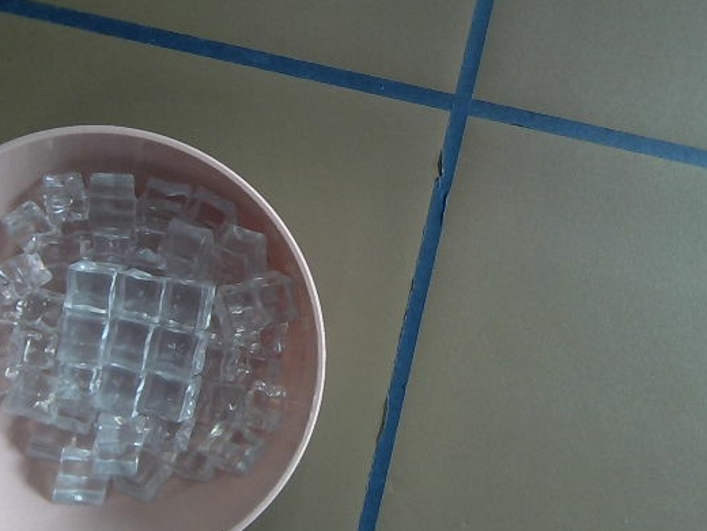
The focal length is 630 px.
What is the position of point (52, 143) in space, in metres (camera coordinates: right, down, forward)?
(-0.136, -0.055, 0.285)

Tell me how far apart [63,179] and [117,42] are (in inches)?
4.01

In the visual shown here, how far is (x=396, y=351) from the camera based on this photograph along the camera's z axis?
377mm

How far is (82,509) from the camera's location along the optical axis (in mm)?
327

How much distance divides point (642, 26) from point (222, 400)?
322 millimetres

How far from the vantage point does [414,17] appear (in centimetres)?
36.8

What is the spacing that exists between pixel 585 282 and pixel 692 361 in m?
0.081

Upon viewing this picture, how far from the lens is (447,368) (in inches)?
14.84

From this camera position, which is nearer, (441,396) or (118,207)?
(118,207)

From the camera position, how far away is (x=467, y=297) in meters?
0.375

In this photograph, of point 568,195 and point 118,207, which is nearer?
point 118,207

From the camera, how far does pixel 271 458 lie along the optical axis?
31.2cm

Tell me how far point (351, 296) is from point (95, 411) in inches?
5.93

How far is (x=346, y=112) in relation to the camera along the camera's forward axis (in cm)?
37.1

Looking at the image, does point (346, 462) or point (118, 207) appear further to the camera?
point (346, 462)

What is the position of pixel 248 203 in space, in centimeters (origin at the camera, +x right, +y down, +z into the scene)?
(-5.0, -3.0, 30.0)

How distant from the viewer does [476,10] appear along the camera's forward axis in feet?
1.205

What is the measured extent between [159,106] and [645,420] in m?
0.345

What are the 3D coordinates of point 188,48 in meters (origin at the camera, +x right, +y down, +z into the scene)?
(-0.097, -0.128, 0.369)

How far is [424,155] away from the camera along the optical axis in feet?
1.219

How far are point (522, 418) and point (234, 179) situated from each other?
226 mm
